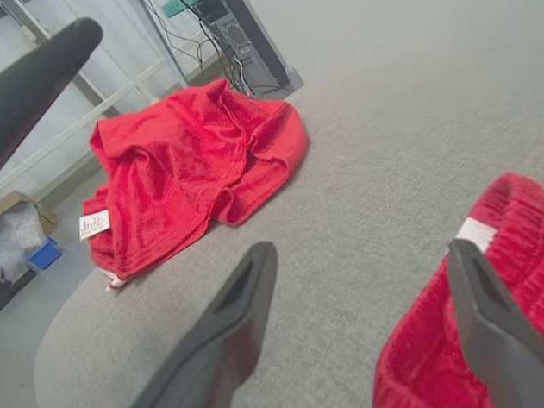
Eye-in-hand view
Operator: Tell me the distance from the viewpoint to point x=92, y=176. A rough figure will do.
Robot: 260 cm
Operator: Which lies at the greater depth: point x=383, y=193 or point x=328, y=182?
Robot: Point x=328, y=182
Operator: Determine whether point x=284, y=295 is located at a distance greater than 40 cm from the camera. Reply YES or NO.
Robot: NO
